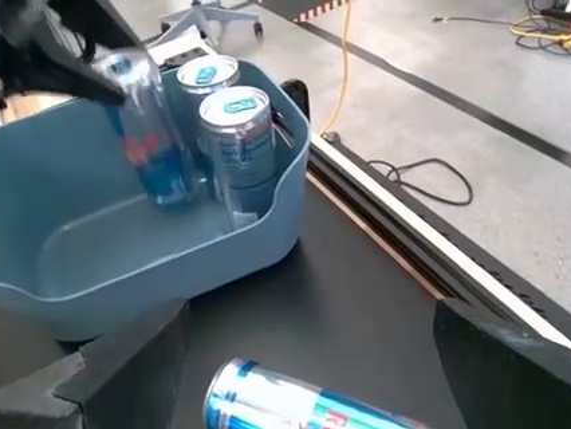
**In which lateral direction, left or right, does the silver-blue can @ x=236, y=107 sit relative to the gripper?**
Left

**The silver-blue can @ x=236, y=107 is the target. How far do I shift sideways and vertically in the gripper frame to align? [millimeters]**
Left by 37 mm, then up by 37 mm

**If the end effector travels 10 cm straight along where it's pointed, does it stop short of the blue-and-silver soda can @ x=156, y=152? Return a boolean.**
True

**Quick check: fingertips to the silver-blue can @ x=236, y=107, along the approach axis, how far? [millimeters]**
Around 245 mm

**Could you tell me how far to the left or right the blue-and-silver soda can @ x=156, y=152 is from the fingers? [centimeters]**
Left by 11.1 cm

